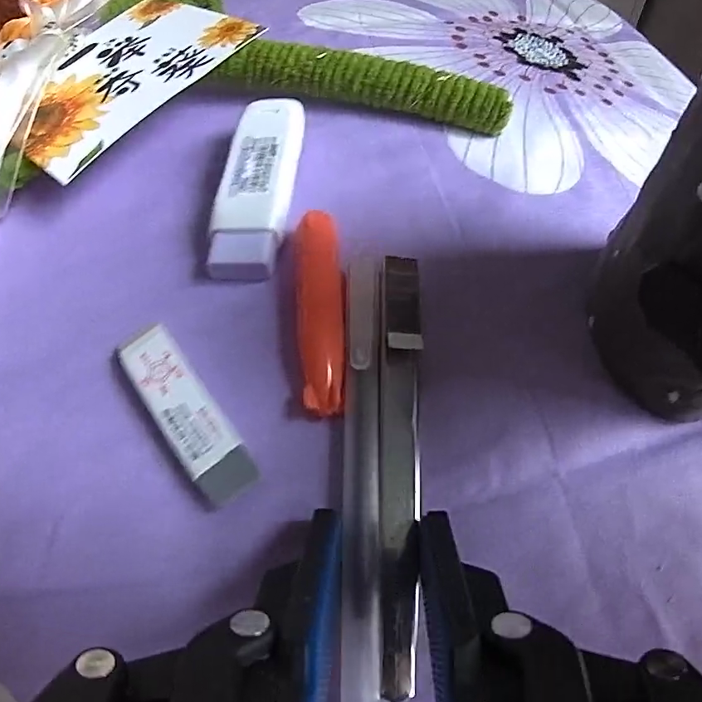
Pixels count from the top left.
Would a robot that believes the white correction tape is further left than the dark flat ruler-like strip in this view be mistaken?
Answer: No.
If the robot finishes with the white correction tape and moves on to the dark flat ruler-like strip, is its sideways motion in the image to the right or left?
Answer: Right.
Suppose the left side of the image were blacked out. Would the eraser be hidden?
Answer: Yes.
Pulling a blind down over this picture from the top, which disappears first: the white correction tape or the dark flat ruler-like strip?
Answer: The white correction tape.
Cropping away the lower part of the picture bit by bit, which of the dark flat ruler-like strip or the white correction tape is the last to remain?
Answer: The white correction tape.
